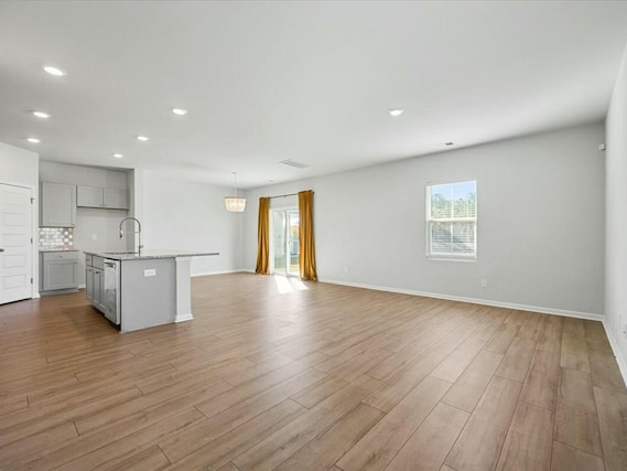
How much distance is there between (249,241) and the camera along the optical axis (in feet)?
32.2

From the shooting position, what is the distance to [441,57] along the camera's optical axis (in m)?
2.51

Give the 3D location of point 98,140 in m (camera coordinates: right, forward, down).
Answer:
(-3.47, 4.98, -1.54)

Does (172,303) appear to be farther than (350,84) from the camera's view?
Yes

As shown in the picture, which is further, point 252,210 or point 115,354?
point 252,210

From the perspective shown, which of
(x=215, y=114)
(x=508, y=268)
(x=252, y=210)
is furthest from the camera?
(x=252, y=210)

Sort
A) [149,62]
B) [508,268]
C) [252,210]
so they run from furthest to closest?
[252,210]
[508,268]
[149,62]

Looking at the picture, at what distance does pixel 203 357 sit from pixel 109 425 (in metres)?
1.04

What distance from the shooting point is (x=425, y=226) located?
5.57 metres

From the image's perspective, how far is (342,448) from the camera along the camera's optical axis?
1.63m

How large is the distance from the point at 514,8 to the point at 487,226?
11.7 ft

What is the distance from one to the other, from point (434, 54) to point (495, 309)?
3.85 m

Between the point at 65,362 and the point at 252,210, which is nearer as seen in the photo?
the point at 65,362

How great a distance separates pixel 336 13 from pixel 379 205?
180 inches

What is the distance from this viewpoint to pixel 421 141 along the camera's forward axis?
187 inches

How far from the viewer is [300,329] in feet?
12.3

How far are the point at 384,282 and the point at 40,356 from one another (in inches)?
209

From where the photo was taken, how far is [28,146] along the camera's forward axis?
5324 millimetres

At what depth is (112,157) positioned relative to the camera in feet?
19.8

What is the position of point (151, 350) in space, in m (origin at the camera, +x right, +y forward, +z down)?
(-1.66, 3.14, 1.18)

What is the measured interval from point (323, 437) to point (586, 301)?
170 inches

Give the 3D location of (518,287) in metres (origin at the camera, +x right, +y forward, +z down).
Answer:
(3.23, 4.52, 0.81)

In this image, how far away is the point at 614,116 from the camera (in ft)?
9.86
